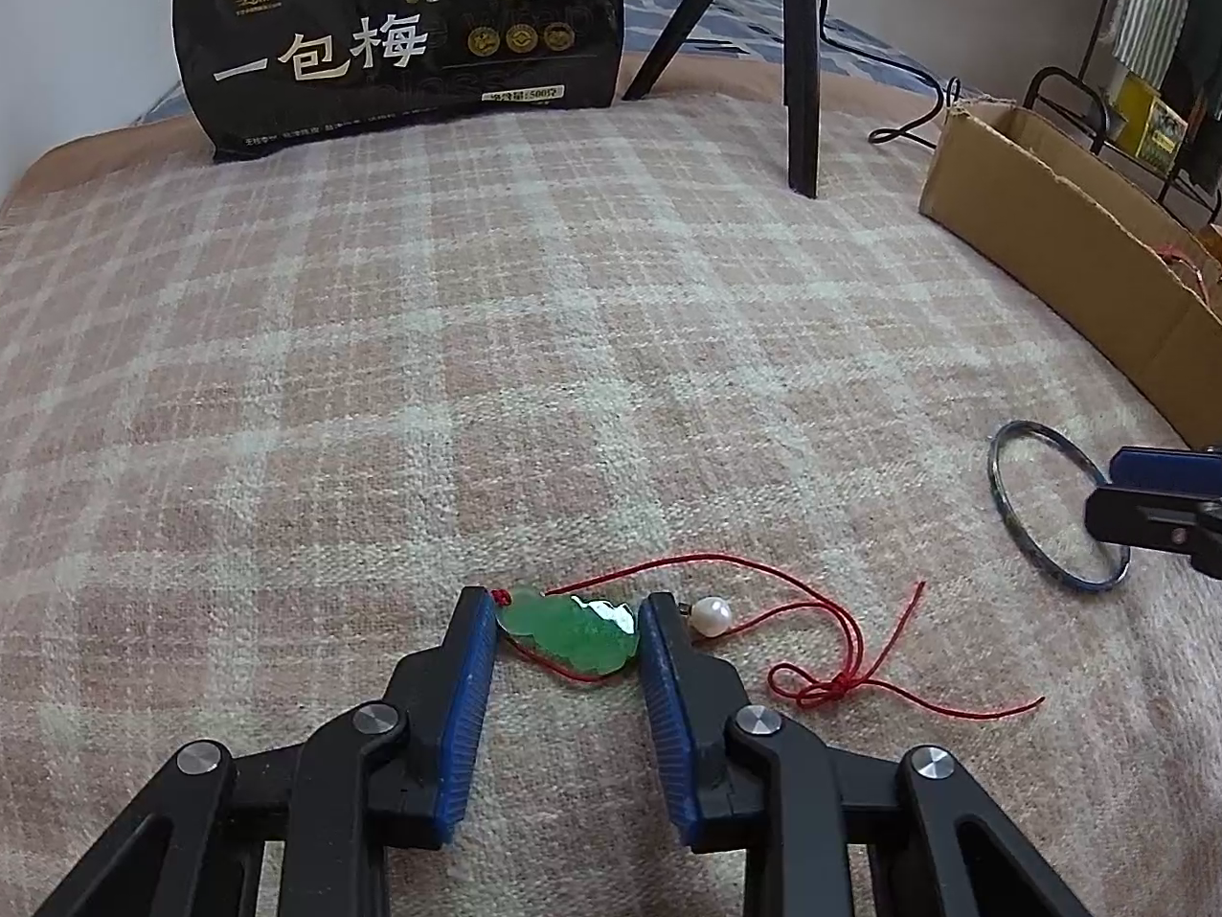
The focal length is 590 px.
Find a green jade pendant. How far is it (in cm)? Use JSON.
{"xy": [595, 638], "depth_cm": 11.7}
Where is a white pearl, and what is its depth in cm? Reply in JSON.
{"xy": [712, 616], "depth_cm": 12.1}
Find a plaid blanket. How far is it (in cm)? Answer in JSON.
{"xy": [201, 456], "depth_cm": 13.9}
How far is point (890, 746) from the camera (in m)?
0.104
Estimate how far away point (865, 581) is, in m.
0.129
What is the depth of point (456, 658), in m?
0.095
